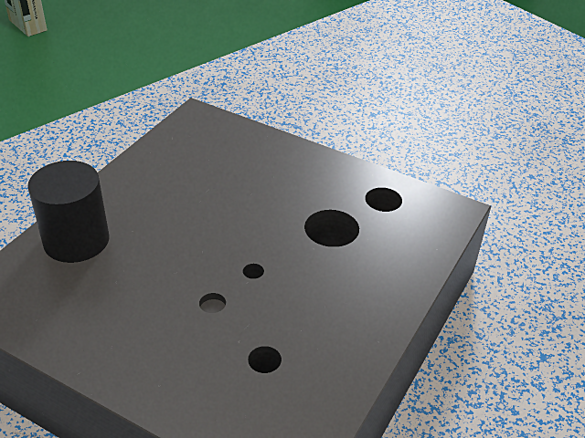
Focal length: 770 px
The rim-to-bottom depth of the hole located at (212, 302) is 0.4 cm.
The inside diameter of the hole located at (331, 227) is 2.3 cm.
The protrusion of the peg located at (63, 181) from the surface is 3.1 cm.
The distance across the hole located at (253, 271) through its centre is 0.8 cm.
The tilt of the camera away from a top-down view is 48 deg.
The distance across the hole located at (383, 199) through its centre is 1.6 cm.
